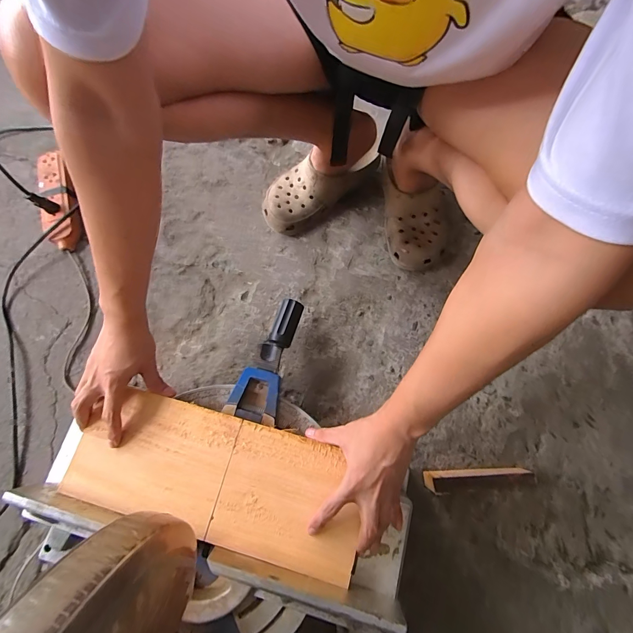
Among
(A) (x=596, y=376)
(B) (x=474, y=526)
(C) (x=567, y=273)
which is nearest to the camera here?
(C) (x=567, y=273)

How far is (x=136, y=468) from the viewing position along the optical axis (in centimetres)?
44.4

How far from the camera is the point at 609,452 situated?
0.53m

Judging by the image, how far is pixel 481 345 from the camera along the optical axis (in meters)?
0.25

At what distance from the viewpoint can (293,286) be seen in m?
0.62

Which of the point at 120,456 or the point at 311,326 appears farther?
the point at 311,326

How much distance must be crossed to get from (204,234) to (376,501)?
0.53 meters

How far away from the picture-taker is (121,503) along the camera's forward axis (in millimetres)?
437

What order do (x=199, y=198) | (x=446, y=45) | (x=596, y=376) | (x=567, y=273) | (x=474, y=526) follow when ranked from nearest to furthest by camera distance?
(x=567, y=273)
(x=446, y=45)
(x=474, y=526)
(x=596, y=376)
(x=199, y=198)

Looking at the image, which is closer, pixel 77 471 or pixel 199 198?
pixel 77 471

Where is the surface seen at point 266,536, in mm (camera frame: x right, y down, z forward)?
(-60, 266, 415)

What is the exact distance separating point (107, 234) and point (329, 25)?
282 millimetres

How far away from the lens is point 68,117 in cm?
27.9

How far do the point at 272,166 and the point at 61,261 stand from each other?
0.44 metres

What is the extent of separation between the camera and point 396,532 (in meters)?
0.43

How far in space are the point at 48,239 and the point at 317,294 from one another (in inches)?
19.66

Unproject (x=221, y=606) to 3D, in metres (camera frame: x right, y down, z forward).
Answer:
(-0.108, 0.331, 0.390)

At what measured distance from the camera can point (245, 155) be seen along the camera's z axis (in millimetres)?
706

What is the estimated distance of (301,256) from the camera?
2.084 feet

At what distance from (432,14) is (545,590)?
672 millimetres

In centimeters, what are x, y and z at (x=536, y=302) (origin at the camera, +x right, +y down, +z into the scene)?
(13.8, -0.9, 21.5)

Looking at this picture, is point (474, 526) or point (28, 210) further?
point (28, 210)

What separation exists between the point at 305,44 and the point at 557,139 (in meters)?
0.34
